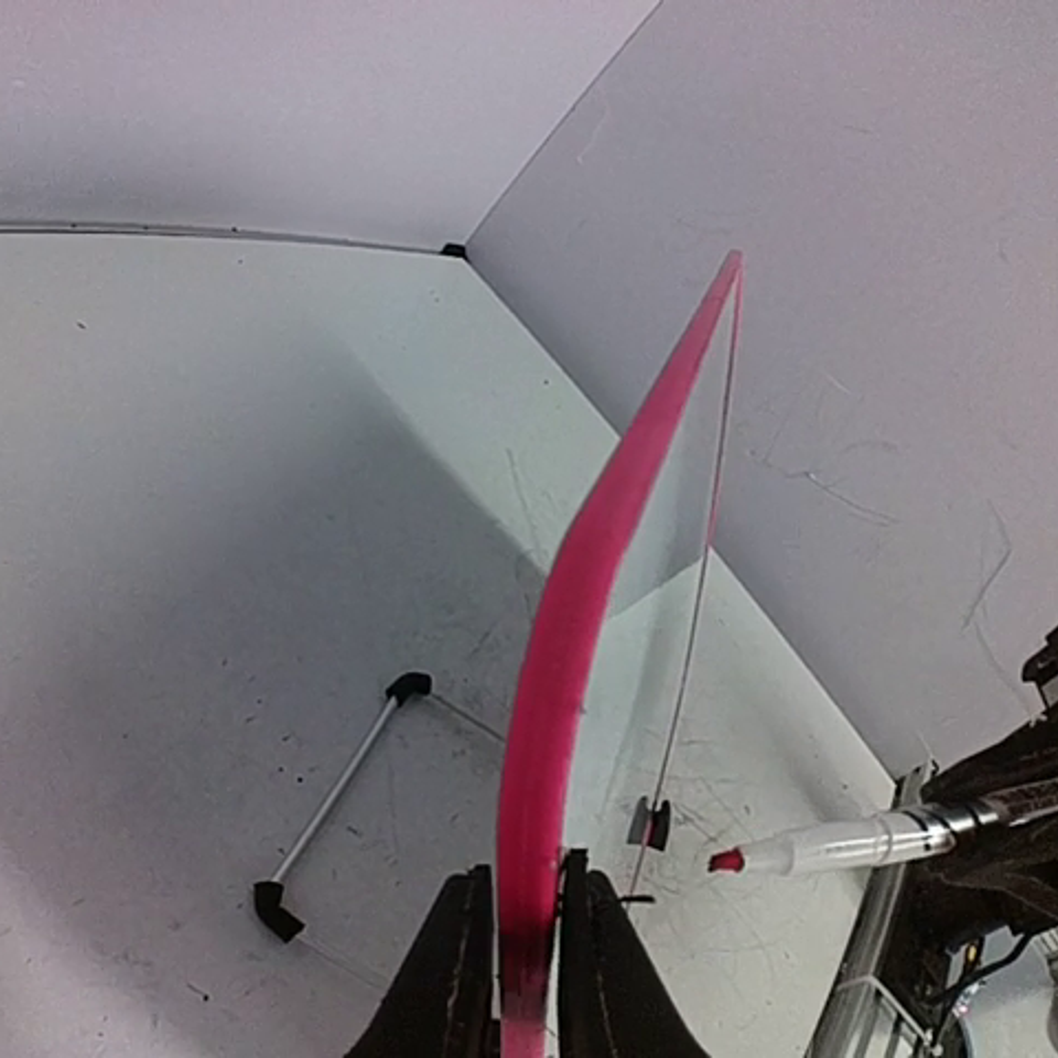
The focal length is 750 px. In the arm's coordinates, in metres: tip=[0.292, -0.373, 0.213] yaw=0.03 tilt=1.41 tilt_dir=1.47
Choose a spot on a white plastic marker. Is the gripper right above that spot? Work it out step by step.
White plastic marker: at (922, 832)
Where the gripper would land: (177, 1046)
Offset right in the image ≈ 0.063 m
Offset up in the image ≈ 0.013 m
Image right, in the arm's axes = (cos(yaw), sin(yaw)) = (cos(0.03), sin(0.03)) = (1.000, 0.030)
Image up, in the arm's axes = (-sin(yaw), cos(yaw)) = (-0.030, 1.000)
Move = offset right × image right + offset up × image up = 0.063 × (1.000, 0.030) + 0.013 × (-0.030, 1.000) = (0.063, 0.015) m
Target = tip + move = (0.292, -0.373) + (0.063, 0.015) = (0.355, -0.358) m
Distance to move = √(0.063² + 0.015²) = 0.065 m
Lined up (within 0.02 m)? 0.065 ≥ 0.02, so no
